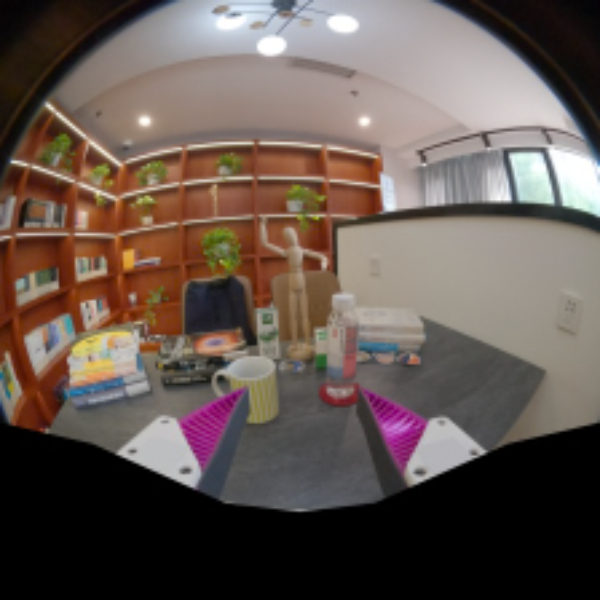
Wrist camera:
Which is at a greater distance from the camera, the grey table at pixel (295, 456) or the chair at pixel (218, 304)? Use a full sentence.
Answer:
When the grey table at pixel (295, 456) and the chair at pixel (218, 304) are compared by camera distance, the farther is the chair.
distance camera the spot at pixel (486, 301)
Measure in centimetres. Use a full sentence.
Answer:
The spot at pixel (486, 301) appears at a camera distance of 54.1 cm.
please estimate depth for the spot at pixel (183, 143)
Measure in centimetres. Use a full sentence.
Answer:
Looking through the camera, the spot at pixel (183, 143) is about 185.9 cm away.
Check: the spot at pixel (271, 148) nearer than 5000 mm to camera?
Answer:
Yes.
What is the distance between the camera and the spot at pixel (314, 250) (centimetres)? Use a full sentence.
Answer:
The distance from the camera to the spot at pixel (314, 250) is 270.5 cm.
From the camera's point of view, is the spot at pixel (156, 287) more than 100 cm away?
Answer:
Yes.
